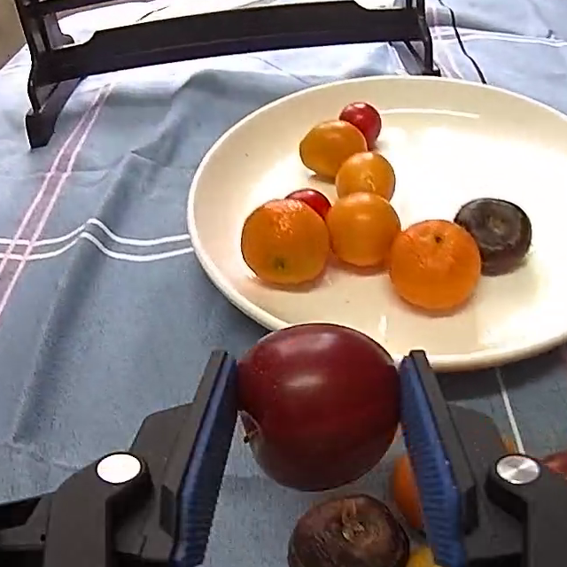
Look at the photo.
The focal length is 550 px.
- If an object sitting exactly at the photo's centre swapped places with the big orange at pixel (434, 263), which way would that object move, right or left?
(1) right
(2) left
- 1
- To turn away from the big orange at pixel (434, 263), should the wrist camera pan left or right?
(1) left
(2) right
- 1
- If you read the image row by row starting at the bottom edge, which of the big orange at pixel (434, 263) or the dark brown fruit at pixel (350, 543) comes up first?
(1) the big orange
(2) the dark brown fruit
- 2
